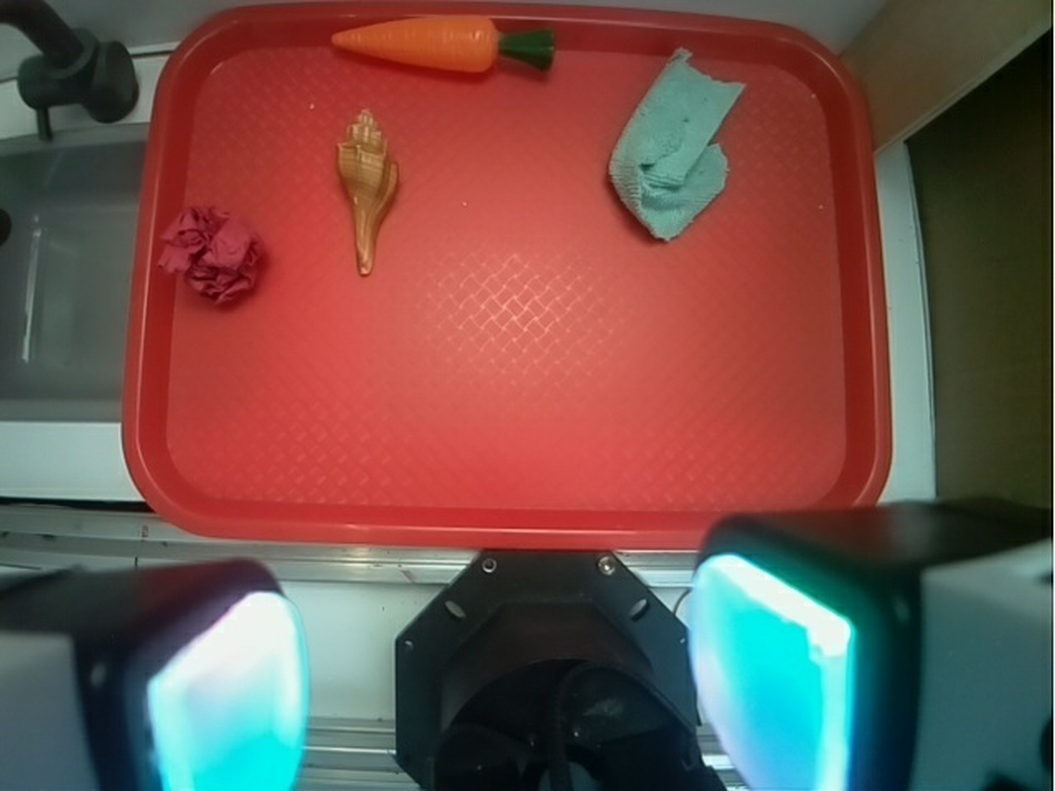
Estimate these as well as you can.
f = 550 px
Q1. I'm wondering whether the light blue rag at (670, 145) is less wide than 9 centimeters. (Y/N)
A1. Y

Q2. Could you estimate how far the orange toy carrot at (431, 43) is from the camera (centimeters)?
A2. approximately 28.8 centimeters

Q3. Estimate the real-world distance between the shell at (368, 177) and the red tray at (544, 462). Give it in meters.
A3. approximately 0.173 meters

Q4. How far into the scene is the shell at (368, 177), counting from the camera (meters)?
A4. approximately 0.274 meters

